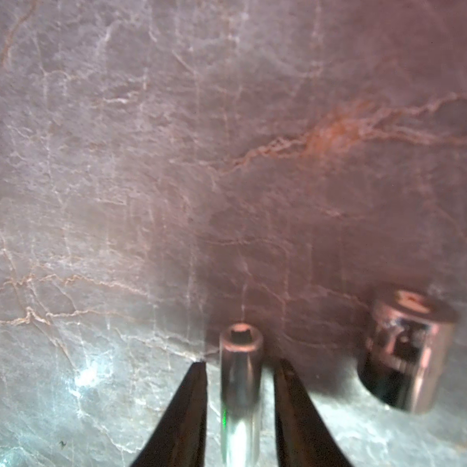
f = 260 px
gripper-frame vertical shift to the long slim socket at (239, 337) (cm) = up 1.8
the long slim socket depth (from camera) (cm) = 8.8
